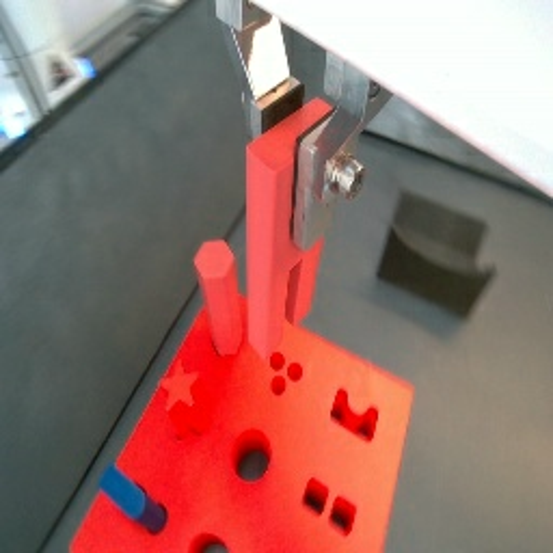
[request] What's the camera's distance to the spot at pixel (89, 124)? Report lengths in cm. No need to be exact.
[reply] I'd say 38 centimetres.
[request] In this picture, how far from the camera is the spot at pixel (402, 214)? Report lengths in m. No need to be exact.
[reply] Estimated at 0.49 metres.
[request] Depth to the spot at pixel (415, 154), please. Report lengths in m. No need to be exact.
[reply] Looks like 0.58 metres.
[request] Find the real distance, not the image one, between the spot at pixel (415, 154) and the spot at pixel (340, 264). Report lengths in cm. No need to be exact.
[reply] Approximately 24 centimetres.
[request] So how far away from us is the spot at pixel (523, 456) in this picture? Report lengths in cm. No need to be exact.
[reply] Depth: 35 centimetres.
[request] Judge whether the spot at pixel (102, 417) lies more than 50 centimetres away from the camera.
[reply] No
